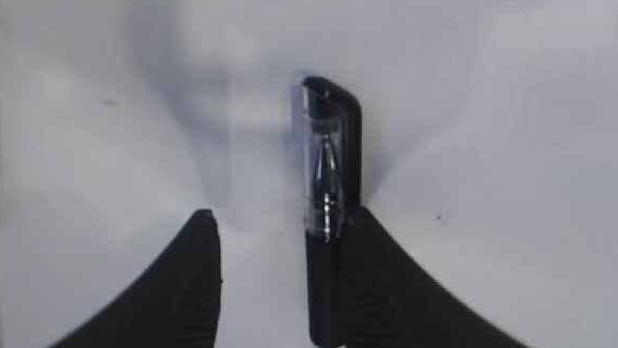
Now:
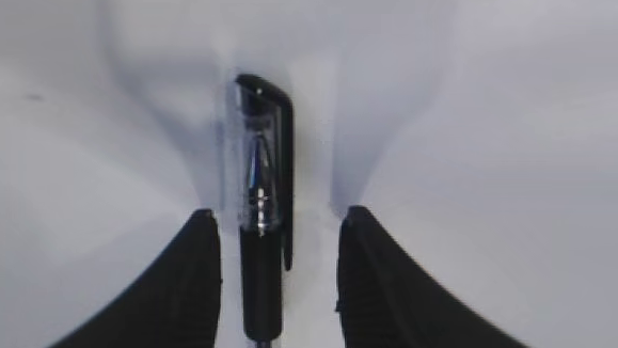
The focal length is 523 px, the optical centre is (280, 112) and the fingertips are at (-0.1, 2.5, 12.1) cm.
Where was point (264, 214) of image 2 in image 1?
[331, 219]
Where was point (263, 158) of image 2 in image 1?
[329, 162]
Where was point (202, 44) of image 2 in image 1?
[267, 48]
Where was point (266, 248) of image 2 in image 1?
[331, 253]
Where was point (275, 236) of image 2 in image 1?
[341, 241]
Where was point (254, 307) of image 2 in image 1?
[320, 314]
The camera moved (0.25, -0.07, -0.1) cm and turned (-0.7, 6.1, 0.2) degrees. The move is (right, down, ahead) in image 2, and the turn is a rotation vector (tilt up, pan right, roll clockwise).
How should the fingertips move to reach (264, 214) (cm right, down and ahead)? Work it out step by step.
In image 1: (331, 219)
Lens distortion: small
Corrected for the turn = (331, 219) rotated by (0.7, -6.1, -0.2) degrees = (275, 212)
Parallax in x = 275 - 264 = 11 px
Pixels from centre = 275 - 280 = -5 px
Depth = (focal length * move right - pixels from centre * move ahead) / parallax = (523 * 0.25 - (-5) * (-0.1)) / 11 = (130.75 - 0.5) / 11 = 130.25 / 11 = 11.8 cm
Right of the camera = (x - centre x) * depth / focal length = (264 - 280) * 11.8 / 523 = -0.4 cm
Down from the camera = (y - centre y) * depth / focal length = (214 - 112) * 11.8 / 523 = 2.3 cm
From the fingertips = (right, down, depth) - fingertips = (-0.4, 2.3, 11.8) - (-0.1, 2.5, 12.1) = (-0.3, -0.2, -0.3) cm
Is that point where the fingertips would close? yes
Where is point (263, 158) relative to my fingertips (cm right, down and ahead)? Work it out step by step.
In image 1: (329, 162)
Lens distortion: small
Corrected for the turn = (329, 162) rotated by (0.7, -6.1, -0.2) degrees = (273, 155)
Parallax in x = 273 - 263 = 10 px
Pixels from centre = 273 - 280 = -7 px
Depth = (focal length * move right - pixels from centre * move ahead) / parallax = (523 * 0.25 - (-7) * (-0.1)) / 10 = (130.75 - 0.7) / 10 = 130.05 / 10 = 13.0 cm
Right of the camera = (x - centre x) * depth / focal length = (263 - 280) * 13.0 / 523 = -0.4 cm
Down from the camera = (y - centre y) * depth / focal length = (158 - 112) * 13.0 / 523 = 1.1 cm
From the fingertips = (right, down, depth) - fingertips = (-0.4, 1.1, 13.0) - (-0.1, 2.5, 12.1) = (-0.3, -1.4, 0.9) cm
Is that point where the fingertips would close? maybe
